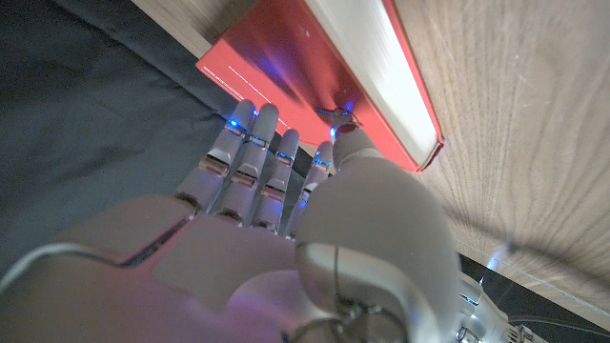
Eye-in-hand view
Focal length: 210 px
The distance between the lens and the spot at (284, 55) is 133mm.
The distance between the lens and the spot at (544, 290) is 477mm.
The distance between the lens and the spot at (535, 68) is 95mm.
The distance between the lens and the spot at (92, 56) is 306mm.
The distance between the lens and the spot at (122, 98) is 344mm.
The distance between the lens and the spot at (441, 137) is 177mm.
